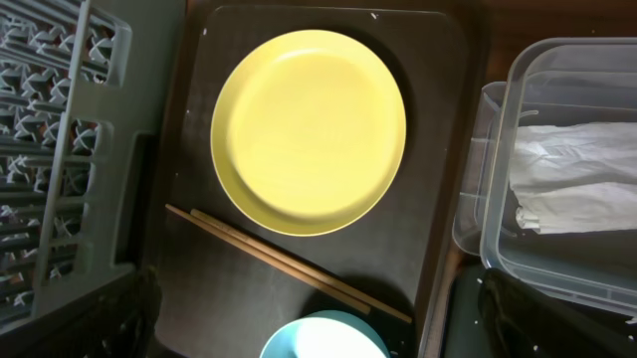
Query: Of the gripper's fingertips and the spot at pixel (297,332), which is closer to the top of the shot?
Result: the gripper's fingertips
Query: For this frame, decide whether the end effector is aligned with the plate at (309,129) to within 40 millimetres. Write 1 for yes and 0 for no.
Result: 1
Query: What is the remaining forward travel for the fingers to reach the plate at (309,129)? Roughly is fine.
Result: 227 millimetres
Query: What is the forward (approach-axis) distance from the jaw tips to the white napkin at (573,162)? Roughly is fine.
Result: 147 millimetres
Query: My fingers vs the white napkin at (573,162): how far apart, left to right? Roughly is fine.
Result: 188 millimetres right
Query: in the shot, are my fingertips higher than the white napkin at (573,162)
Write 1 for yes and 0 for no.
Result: 0
